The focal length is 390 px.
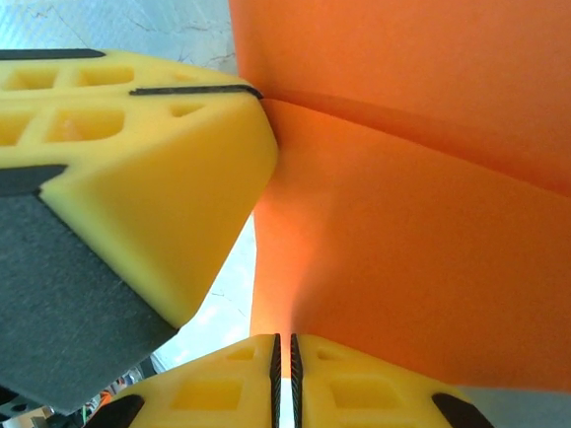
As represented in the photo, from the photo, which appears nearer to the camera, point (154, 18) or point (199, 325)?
point (154, 18)

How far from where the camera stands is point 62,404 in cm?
7.0

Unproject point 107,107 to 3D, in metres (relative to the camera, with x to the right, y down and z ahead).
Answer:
(-0.028, -0.017, 0.060)

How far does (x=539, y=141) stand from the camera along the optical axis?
0.043m

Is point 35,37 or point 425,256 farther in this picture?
point 35,37

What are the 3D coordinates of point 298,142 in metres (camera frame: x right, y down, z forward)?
(0.002, -0.013, 0.071)

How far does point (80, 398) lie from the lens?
7.1 cm

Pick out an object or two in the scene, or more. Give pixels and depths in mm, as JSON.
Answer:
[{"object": "paper", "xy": [432, 215], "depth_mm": 57}]

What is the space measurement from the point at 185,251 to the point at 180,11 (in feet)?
0.186

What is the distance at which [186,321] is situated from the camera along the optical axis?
0.217 ft

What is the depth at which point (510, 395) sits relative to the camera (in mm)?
62

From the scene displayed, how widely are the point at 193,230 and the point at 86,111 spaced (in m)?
0.025

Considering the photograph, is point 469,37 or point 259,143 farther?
point 259,143

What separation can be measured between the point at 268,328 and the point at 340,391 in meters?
0.037

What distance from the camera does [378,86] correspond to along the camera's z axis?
5.7 centimetres

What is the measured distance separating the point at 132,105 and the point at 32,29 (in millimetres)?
162

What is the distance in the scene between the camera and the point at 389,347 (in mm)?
74

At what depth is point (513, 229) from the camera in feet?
0.161
